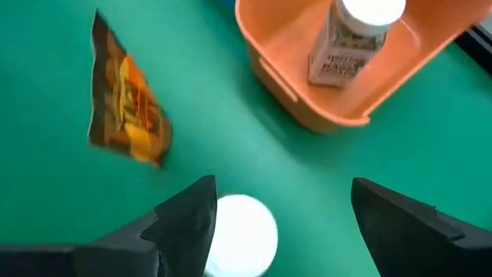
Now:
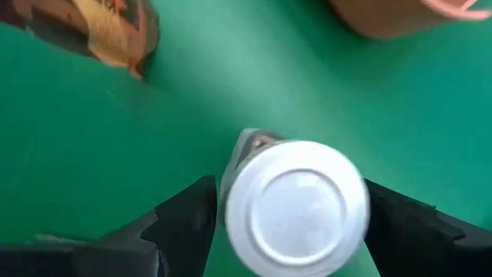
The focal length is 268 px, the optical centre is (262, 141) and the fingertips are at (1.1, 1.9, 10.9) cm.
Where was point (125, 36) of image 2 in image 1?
[150, 143]
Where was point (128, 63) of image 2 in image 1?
[150, 158]
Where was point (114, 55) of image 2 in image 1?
[143, 154]
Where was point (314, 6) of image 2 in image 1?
[278, 113]
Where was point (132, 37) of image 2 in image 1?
[154, 143]
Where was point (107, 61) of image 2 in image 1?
[138, 160]
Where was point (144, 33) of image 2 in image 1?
[162, 138]
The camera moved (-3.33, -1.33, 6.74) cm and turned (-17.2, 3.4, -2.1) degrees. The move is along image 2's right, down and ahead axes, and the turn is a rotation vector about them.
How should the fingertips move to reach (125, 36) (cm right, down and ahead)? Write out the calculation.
Match in image 1: (150, 143)
Lens distortion: small
Corrected for the turn = (150, 143) rotated by (17.2, -3.4, 2.1) degrees = (126, 54)
Disparity in y = 54 - 36 = 18 px
Pixels from centre = 54 - 141 = -87 px
Depth = (focal length * move down - pixels from centre * move ahead) / disparity = (268 * (-1.33) - (-87) * 6.74) / 18 = (-356.44 - (-586.38)) / 18 = 229.94 / 18 = 12.8 cm
Right of the camera = (x - centre x) * depth / focal length = (125 - 262) * 12.8 / 268 = -6.5 cm
Down from the camera = (y - centre y) * depth / focal length = (36 - 141) * 12.8 / 268 = -5.0 cm
Offset = (right, down, depth) - fingertips = (-6.5, -5.0, 12.8) - (1.1, 1.9, 10.9) = (-7.6, -6.9, 1.9) cm
Would closing now pinch that exact spot? no
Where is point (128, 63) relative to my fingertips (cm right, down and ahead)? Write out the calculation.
Match in image 1: (150, 158)
Lens distortion: small
Corrected for the turn = (150, 158) rotated by (17.2, -3.4, 2.1) degrees = (128, 71)
Disparity in y = 71 - 63 = 8 px, too small to triangulate
Depth by eye ~ 14.3 cm
Right of the camera ~ -7.3 cm
Down from the camera ~ -4.2 cm
Offset = (right, down, depth) - fingertips = (-7.3, -4.2, 14.3) - (1.1, 1.9, 10.9) = (-8.4, -6.1, 3.4) cm
Would closing now pinch that exact spot? no
